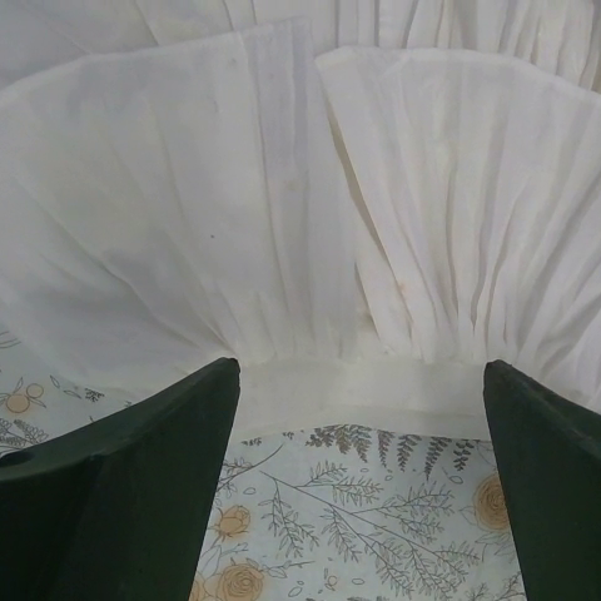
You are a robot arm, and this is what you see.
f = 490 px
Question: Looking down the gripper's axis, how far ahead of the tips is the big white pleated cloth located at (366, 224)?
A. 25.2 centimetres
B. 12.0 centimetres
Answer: B

